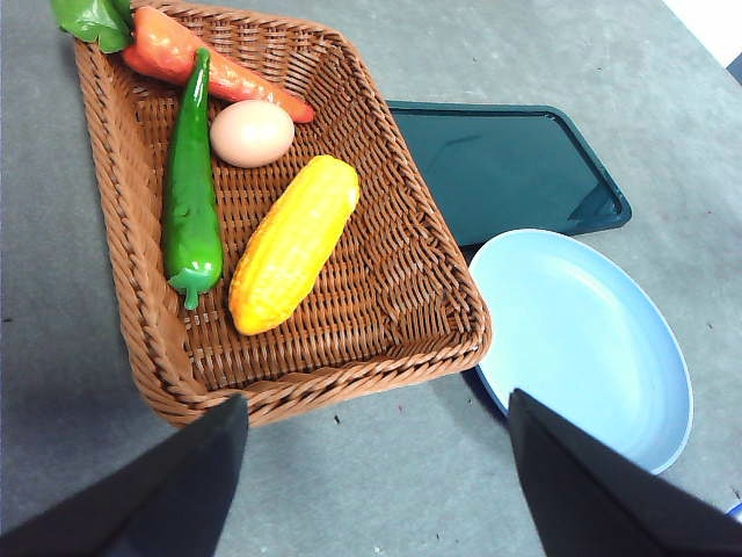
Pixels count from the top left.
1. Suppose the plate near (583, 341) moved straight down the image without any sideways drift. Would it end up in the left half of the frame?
no
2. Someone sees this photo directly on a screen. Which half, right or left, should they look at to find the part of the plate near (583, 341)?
right
